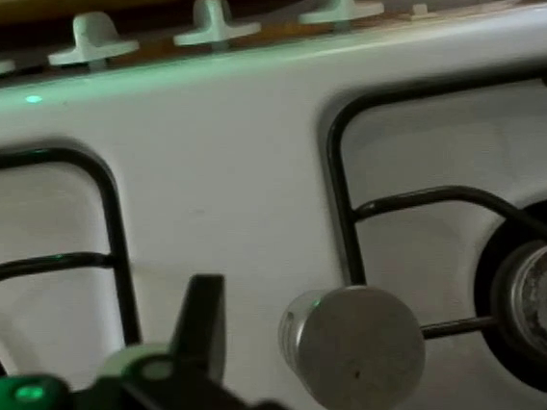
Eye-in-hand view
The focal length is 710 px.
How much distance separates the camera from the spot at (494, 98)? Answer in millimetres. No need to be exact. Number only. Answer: 359
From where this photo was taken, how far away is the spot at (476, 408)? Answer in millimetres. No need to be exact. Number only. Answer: 347
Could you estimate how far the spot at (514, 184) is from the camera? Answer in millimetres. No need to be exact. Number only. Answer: 362
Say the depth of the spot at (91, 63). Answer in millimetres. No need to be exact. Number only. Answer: 382
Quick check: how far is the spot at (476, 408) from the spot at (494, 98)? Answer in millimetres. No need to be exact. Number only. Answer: 156
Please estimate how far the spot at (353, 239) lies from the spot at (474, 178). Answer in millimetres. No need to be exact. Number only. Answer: 77
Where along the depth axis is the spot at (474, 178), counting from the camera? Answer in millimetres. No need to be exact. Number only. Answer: 361
